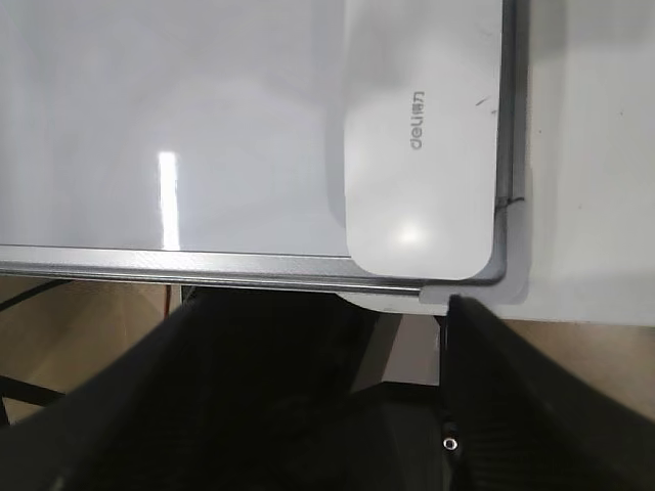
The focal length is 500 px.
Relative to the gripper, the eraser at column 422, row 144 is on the right.
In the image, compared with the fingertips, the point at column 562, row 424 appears lower.
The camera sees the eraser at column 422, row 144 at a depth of 20.1 cm.
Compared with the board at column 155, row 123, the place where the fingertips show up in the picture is lower.
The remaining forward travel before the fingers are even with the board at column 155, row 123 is 16.9 cm.
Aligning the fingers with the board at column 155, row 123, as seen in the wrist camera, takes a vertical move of 1.2 cm up.
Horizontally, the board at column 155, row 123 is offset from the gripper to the left.
